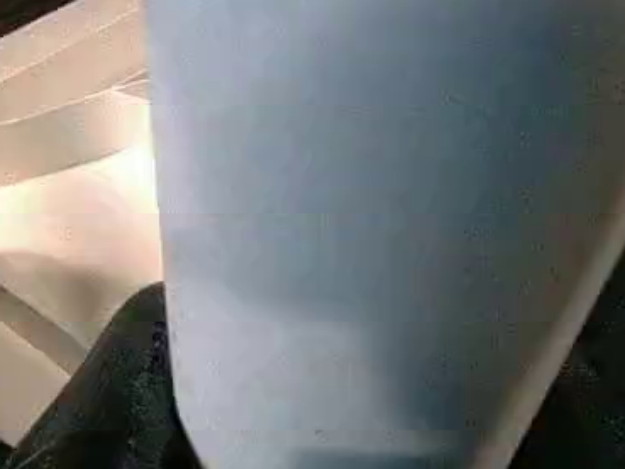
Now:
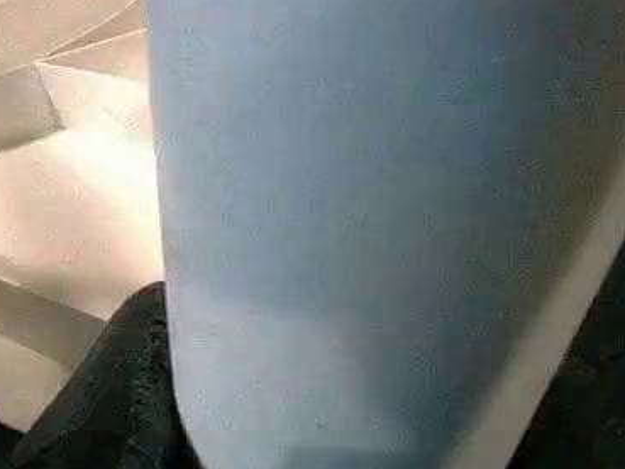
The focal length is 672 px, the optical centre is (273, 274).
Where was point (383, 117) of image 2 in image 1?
moved
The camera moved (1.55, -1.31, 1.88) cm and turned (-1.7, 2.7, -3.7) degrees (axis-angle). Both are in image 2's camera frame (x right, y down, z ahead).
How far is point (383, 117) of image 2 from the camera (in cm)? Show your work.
In image 1: it moved, so can't triangulate
Depth by eye ~ 4.3 cm
